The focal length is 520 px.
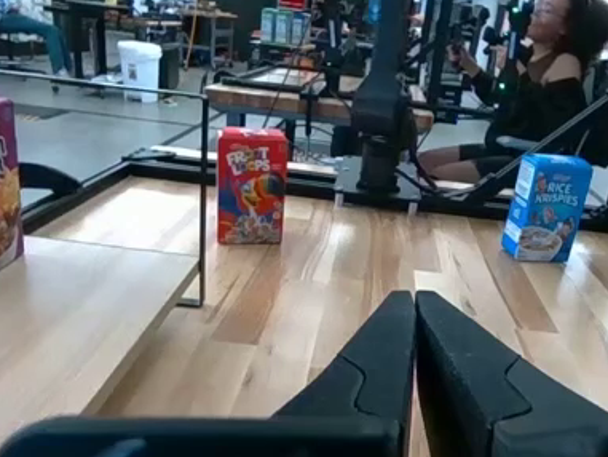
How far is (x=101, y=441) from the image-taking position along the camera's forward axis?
0.122 feet

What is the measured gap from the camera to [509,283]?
0.545m

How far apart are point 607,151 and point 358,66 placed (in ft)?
4.799

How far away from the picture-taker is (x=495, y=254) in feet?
2.014

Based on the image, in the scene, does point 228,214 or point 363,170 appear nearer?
point 228,214

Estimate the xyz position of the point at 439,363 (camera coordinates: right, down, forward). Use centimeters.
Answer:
(2.1, 2.1, 7.9)

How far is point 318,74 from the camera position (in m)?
2.116

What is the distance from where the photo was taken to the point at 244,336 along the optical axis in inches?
16.91

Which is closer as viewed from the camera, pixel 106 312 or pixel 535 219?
pixel 106 312

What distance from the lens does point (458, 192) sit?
2.476 feet

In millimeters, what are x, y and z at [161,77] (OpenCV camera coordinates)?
(-1332, -1442, 5135)

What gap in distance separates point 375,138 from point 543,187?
247 mm

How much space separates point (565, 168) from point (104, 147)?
11.755 feet

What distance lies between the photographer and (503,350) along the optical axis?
73 millimetres

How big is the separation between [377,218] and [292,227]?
0.127 metres

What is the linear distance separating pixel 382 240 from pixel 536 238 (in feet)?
0.614

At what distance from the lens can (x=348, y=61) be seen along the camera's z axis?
6.698 ft

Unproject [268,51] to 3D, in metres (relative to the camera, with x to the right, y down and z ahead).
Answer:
(-0.138, -0.733, 2.179)

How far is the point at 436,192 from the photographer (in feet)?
2.512

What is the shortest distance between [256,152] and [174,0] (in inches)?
188.57

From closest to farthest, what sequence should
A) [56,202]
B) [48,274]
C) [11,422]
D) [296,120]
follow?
1. [11,422]
2. [48,274]
3. [56,202]
4. [296,120]

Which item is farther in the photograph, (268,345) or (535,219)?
(535,219)

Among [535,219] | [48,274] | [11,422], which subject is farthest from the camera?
[535,219]
